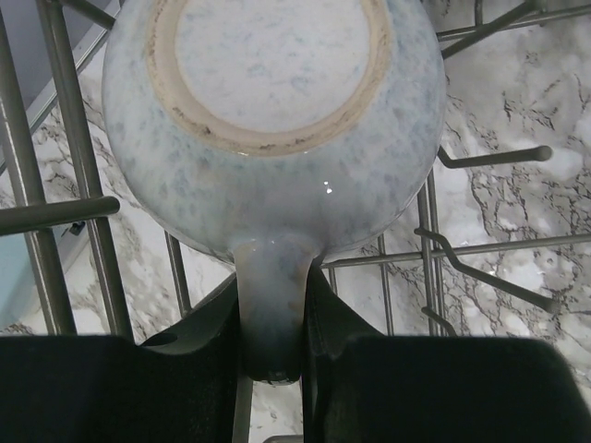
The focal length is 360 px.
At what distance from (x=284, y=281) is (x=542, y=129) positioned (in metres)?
0.194

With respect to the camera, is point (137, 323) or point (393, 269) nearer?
point (393, 269)

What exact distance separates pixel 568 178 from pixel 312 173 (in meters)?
0.193

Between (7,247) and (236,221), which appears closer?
(236,221)

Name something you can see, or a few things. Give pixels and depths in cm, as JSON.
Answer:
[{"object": "grey-blue mug", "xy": [277, 120], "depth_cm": 9.2}]

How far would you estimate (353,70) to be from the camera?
0.309 feet

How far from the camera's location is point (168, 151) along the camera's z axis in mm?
95

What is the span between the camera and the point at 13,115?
8.1 cm

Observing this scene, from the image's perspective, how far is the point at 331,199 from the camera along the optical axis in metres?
0.096

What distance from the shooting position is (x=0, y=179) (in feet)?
0.835

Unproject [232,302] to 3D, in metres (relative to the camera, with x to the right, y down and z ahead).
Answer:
(-0.018, 0.021, 0.100)

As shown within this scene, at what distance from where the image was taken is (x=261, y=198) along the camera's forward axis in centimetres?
9.5

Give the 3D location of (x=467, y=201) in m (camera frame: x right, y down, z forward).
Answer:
(0.102, -0.015, 0.218)

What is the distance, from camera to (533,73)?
20.3 centimetres

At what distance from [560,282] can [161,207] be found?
0.767ft

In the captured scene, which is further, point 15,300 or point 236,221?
point 15,300

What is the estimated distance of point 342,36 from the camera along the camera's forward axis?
0.312 ft

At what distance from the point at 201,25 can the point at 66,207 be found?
5.8 cm
